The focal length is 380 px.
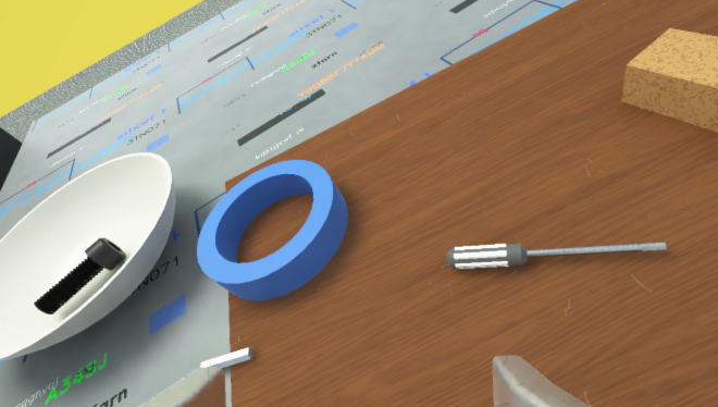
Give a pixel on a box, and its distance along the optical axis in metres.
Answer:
[717, 82], 0.184 metres

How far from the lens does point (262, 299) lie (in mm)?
252

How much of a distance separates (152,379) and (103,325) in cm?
8.2

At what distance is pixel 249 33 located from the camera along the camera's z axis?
0.606 metres

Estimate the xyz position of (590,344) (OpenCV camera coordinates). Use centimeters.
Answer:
(10.3, 6.3, 16.0)

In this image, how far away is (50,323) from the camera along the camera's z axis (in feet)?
1.039

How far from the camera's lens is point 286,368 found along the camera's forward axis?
8.45 inches

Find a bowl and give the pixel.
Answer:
(53, 251)

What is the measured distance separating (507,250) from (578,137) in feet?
0.329

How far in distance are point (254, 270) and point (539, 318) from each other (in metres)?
0.163

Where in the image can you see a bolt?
[82,275]

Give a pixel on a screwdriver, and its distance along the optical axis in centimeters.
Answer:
(521,256), 18.8 centimeters

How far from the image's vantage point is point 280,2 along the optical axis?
646 millimetres

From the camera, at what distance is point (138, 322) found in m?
0.289

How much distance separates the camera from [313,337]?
220 mm

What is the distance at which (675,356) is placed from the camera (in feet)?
0.474

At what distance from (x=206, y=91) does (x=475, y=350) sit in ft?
1.563

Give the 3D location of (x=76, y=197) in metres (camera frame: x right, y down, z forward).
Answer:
(-0.261, -0.005, 0.382)
